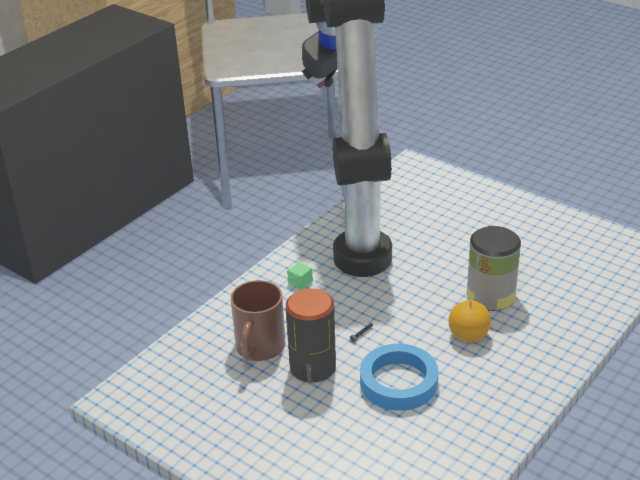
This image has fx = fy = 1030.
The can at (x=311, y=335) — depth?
138 centimetres.
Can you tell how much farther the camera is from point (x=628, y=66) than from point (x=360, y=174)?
243 centimetres.
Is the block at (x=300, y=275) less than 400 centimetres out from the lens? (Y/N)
Y.
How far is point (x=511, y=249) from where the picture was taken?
149 centimetres.
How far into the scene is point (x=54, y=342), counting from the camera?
278 centimetres.
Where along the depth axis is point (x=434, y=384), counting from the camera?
140 centimetres.
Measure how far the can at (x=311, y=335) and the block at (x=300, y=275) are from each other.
22 centimetres.
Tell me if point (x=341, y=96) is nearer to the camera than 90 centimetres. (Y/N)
N.
